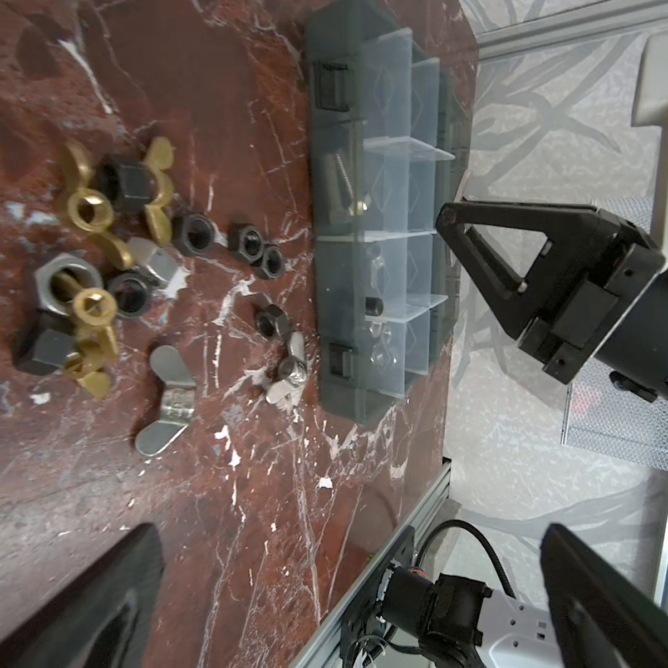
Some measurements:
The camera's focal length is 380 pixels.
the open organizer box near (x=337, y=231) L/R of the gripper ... left
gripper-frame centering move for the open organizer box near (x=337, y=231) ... left: 0.012 m, up: 0.022 m
